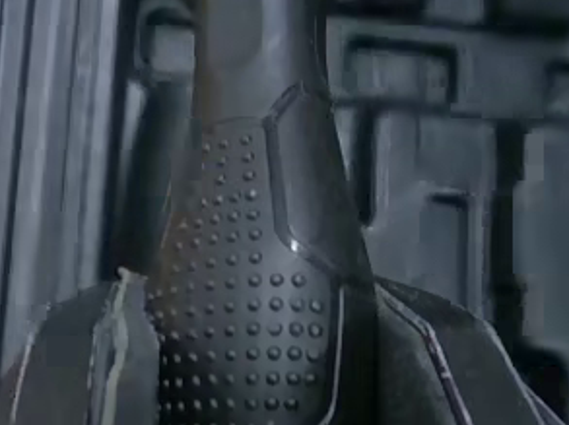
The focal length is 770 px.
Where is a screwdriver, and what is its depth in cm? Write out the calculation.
Location: (261, 229)
Endpoints: (155, 263), (364, 247)
Apparent span = √((364 - 155)² + (263 - 247)²) = 210 px
Actual span ≈ 2.3 cm
Distance = focal length × actual span / apparent span = 770 × 2.3 / 210 = 8.4 cm
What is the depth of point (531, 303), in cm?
14.7
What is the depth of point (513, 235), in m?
0.15
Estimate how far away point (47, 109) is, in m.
0.13
